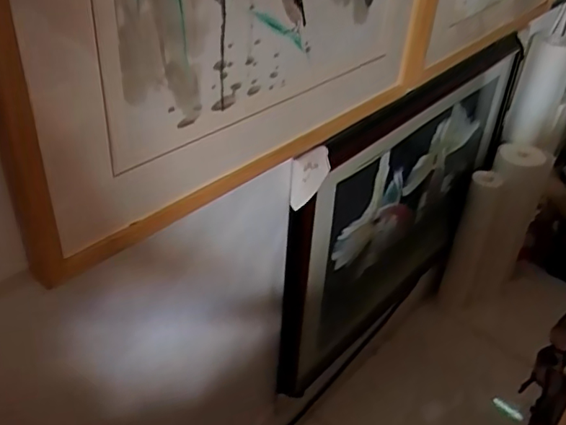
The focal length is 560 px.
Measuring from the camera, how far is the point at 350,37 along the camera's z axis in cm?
83.4

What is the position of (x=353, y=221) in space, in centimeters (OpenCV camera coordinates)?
(14.8, 1.8, 118.4)

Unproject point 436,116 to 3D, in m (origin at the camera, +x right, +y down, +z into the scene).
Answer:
(0.347, -0.217, 1.280)

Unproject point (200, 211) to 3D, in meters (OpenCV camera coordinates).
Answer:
(-0.108, -0.002, 0.738)

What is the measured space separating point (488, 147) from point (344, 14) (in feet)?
3.298

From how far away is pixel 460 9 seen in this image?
107.2 cm

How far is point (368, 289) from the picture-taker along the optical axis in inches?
57.54

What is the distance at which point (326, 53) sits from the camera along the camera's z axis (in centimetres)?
79.8

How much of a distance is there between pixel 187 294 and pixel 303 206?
0.252m

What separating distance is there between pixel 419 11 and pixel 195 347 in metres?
0.658

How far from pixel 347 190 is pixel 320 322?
345 mm

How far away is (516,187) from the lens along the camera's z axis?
66.40 inches

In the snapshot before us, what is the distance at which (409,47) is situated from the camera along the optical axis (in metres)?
0.972

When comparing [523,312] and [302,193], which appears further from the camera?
[523,312]

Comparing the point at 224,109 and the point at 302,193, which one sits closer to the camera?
the point at 224,109

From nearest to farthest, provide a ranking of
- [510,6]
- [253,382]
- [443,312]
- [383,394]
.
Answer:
[253,382]
[510,6]
[443,312]
[383,394]

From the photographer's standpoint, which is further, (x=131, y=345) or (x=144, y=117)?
(x=131, y=345)

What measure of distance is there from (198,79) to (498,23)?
3.046 feet

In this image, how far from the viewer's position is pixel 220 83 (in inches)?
26.02

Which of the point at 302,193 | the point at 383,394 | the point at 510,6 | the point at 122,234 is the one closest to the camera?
the point at 122,234

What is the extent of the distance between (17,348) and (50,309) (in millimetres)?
62

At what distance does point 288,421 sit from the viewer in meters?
1.409

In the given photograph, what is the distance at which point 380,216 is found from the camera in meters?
1.282
